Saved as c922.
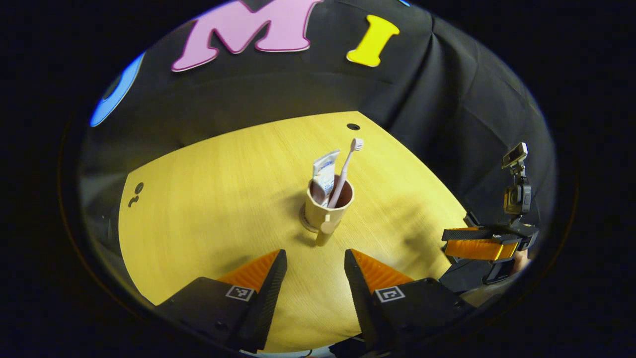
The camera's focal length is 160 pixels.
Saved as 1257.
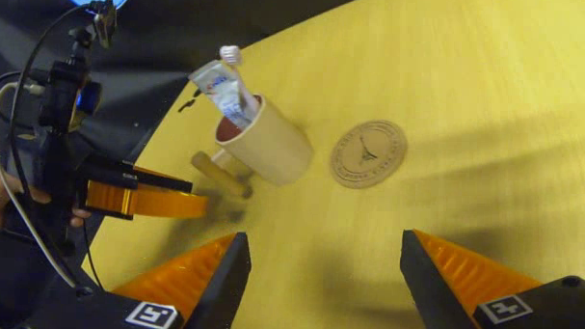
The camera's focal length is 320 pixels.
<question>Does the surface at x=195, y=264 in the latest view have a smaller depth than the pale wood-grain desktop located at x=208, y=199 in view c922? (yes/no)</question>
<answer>yes</answer>
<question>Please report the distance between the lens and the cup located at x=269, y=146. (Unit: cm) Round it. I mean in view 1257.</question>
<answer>roughly 34 cm</answer>
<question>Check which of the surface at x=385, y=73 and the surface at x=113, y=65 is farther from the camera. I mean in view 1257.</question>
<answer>the surface at x=113, y=65</answer>
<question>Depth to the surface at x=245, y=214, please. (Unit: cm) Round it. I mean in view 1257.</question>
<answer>roughly 40 cm</answer>
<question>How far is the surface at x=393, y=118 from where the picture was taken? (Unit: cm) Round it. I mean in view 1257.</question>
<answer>roughly 34 cm</answer>
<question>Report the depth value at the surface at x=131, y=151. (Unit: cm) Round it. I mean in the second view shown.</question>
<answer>roughly 122 cm</answer>
